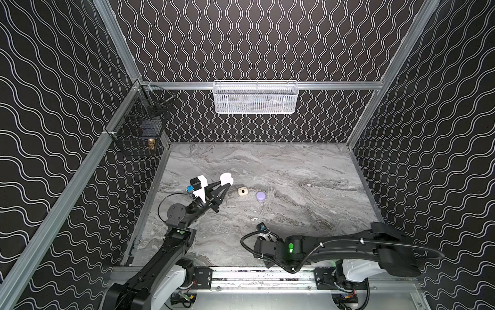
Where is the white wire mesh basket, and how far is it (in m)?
(230, 97), 1.039 m
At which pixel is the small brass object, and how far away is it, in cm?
(151, 141), 83.1 cm
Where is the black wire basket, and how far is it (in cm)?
(137, 129), 95.2 cm
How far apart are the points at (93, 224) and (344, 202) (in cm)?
108.6
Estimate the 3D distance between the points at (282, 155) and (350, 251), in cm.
75.8
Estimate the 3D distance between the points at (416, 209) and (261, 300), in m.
0.694
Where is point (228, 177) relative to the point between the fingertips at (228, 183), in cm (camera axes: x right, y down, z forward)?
0.2, -2.3, -0.4
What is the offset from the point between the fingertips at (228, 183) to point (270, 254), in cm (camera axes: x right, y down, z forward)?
14.0, 20.1, -12.5
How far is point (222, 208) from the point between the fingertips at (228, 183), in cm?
30.1
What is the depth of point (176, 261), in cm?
57.3
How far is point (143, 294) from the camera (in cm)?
42.0
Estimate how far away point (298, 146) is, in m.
1.220
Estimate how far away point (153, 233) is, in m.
0.880
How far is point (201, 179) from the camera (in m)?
0.615
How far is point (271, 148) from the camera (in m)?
1.202
